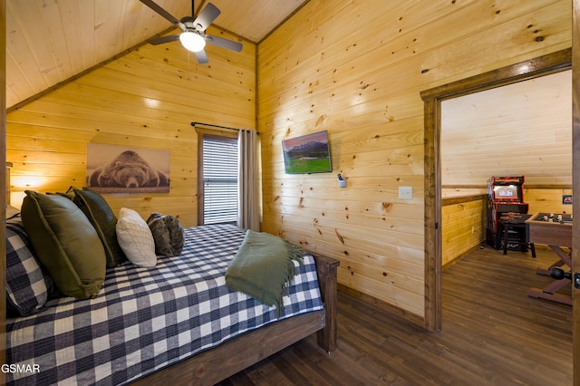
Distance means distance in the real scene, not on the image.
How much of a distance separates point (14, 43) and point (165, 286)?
181 centimetres

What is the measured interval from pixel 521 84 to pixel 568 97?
2.09 feet

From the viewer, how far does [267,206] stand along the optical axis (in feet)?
13.1

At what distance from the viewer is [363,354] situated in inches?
70.2

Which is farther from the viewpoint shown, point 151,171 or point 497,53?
point 151,171

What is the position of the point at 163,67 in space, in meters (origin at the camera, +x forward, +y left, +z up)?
(3.29, 1.69, 1.68)

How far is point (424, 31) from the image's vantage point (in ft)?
6.81

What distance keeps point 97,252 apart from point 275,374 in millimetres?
1316

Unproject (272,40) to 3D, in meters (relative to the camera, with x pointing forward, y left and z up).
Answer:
(3.82, 0.28, 2.38)

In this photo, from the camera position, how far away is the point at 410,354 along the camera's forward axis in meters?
1.79

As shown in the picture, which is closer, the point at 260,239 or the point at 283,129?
the point at 260,239

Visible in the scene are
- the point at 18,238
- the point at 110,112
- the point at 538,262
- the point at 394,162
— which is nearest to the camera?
the point at 18,238

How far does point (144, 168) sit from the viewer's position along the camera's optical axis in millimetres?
3133

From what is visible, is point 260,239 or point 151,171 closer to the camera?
point 260,239

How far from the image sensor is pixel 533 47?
5.18 feet

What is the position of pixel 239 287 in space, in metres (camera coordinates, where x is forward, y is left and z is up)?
(1.43, 0.29, -0.55)

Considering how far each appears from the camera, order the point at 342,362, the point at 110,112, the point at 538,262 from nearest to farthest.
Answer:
1. the point at 342,362
2. the point at 110,112
3. the point at 538,262

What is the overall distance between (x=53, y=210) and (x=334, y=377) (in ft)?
6.10

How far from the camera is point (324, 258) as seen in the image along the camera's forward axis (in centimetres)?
179

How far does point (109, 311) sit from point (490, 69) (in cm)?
274

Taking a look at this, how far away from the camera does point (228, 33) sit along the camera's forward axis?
3826mm

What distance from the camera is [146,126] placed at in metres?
3.17

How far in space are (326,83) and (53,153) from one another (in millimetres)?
3139
